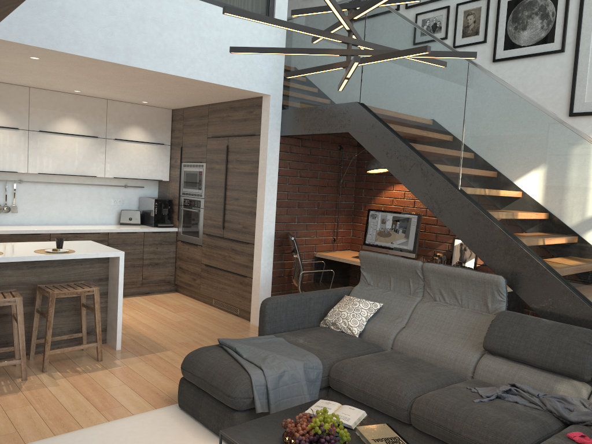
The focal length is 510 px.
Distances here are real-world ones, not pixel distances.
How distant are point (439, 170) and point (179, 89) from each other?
280 centimetres

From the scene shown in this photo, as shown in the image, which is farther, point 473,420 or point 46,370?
point 46,370

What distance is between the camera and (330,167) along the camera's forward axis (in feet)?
19.3

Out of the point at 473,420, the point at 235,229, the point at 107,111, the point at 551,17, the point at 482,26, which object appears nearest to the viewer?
the point at 473,420

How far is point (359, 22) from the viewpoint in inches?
181

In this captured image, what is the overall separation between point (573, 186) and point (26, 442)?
3570 millimetres

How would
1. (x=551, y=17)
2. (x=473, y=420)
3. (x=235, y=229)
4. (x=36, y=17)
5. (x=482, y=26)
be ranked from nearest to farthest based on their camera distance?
(x=473, y=420), (x=36, y=17), (x=551, y=17), (x=482, y=26), (x=235, y=229)

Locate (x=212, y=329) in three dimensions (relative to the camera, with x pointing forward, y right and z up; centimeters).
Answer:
(516, -84, -109)

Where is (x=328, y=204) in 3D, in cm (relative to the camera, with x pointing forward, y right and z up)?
(592, 38, 20)

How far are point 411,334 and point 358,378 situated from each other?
761mm

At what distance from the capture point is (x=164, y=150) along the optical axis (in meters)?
6.75

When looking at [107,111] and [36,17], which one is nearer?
[36,17]

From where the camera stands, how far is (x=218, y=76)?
4.80 m

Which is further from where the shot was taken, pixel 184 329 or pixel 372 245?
pixel 372 245

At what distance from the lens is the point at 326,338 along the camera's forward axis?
3.71m

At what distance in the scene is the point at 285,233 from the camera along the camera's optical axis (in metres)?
5.52

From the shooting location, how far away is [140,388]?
11.9 feet

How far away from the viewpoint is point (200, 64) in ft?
15.3

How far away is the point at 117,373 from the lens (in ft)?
12.7

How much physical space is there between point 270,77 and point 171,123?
6.93ft

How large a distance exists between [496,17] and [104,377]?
4.62 meters

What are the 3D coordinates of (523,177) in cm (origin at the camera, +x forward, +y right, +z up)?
(348, 155, 30)

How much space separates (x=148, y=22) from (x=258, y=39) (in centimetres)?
115
